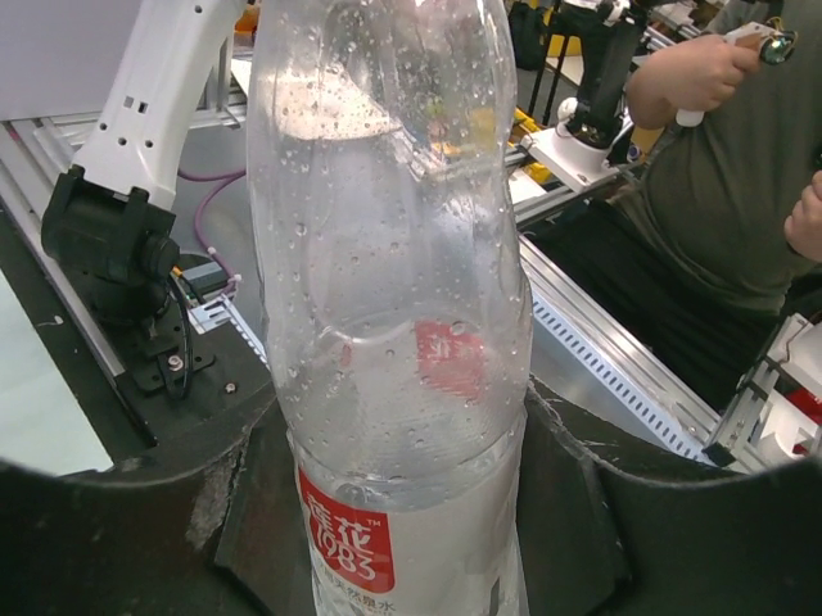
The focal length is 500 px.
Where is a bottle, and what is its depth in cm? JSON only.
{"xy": [398, 294], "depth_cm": 8.8}
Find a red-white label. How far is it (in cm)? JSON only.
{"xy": [450, 356], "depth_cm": 9.3}
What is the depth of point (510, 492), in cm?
11.0
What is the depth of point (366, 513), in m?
0.097
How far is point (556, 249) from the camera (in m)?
0.931
